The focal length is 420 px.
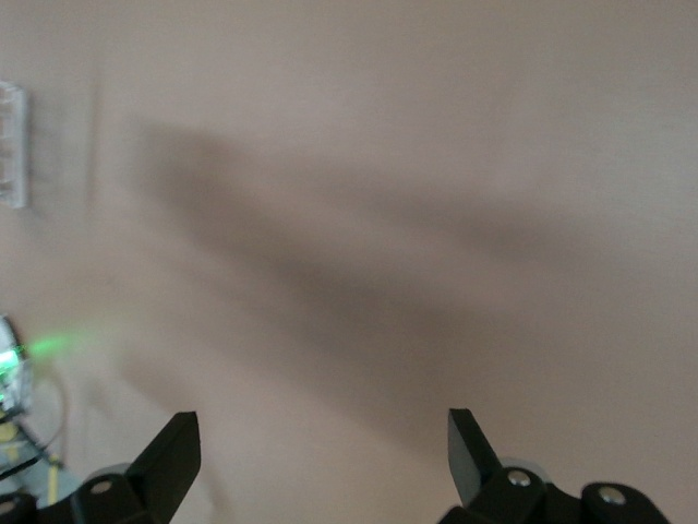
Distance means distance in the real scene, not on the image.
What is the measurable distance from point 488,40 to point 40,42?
31.81 inches

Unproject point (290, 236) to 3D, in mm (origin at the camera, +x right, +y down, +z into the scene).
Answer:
(-78, -35, 538)

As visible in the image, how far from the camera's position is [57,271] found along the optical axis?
85.9 cm

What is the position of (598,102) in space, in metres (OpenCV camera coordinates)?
(0.207, -0.135, 0.350)

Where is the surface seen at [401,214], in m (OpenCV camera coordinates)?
(0.054, -0.053, 0.456)

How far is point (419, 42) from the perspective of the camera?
1.372 ft

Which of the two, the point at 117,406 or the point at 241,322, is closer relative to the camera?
the point at 241,322

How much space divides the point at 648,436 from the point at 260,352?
45.3 cm

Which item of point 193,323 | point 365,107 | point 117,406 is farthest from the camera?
point 117,406

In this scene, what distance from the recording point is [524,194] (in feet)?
1.283

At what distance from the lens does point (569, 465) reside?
407mm

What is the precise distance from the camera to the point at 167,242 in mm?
664

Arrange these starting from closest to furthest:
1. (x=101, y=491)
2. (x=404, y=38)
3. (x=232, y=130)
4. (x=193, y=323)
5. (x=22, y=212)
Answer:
(x=101, y=491) < (x=404, y=38) < (x=232, y=130) < (x=193, y=323) < (x=22, y=212)

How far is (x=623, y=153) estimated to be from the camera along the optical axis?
347 millimetres

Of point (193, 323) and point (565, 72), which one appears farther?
point (193, 323)

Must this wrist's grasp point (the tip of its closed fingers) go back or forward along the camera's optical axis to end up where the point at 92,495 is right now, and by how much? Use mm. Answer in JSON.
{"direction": "back", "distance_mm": 63}

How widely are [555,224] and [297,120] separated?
12.25 inches

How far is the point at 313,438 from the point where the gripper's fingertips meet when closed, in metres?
0.444

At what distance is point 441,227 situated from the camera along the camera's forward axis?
436mm

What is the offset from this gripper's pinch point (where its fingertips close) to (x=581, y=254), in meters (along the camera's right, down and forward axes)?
(0.216, -0.068, 0.211)

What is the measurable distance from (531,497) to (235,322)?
55.9 centimetres

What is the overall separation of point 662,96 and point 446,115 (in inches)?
6.87

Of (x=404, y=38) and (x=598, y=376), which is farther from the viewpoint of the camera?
(x=404, y=38)

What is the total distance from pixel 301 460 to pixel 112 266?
0.477 meters

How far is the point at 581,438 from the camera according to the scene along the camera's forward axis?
398mm

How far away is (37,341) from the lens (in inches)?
37.62

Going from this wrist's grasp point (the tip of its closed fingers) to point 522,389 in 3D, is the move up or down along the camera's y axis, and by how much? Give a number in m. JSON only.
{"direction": "down", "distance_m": 0.065}
